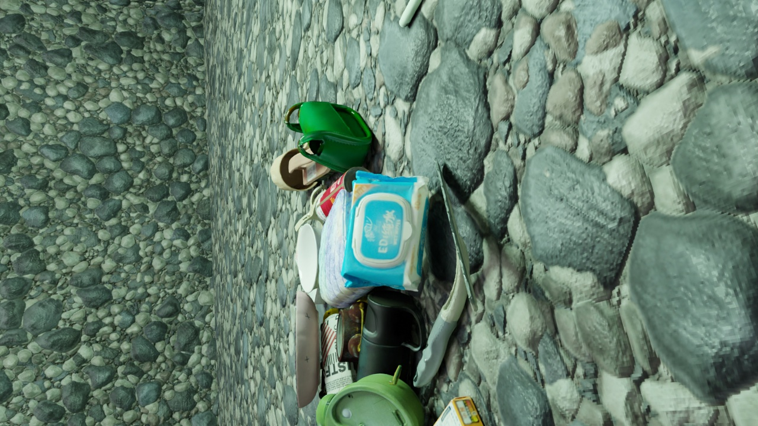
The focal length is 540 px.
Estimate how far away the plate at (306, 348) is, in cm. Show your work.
Endpoints: (306, 293), (306, 405)
Real span ~ 19.0 cm
Span in pixels = 405 - 293 = 112 px
Depth = focal length * real span / span in pixels = 540 * 19.0 / 112 = 91.6 cm
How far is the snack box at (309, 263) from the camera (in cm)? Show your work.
Endpoints: (309, 224), (314, 303)
Real span ~ 15.5 cm
Span in pixels = sqrt((314 - 309)**2 + (303 - 224)**2) = 79 px
Depth = focal length * real span / span in pixels = 540 * 15.5 / 79 = 105.9 cm
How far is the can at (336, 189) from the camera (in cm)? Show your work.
Endpoints: (362, 167), (318, 216)
Real span ~ 10.2 cm
Span in pixels = sqrt((362 - 318)**2 + (216 - 167)**2) = 66 px
Depth = focal length * real span / span in pixels = 540 * 10.2 / 66 = 83.5 cm
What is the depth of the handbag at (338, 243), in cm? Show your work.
Endpoints: (338, 192), (362, 296)
Real span ~ 15.1 cm
Span in pixels = sqrt((362 - 338)**2 + (296 - 192)**2) = 107 px
Depth = focal length * real span / span in pixels = 540 * 15.1 / 107 = 76.2 cm
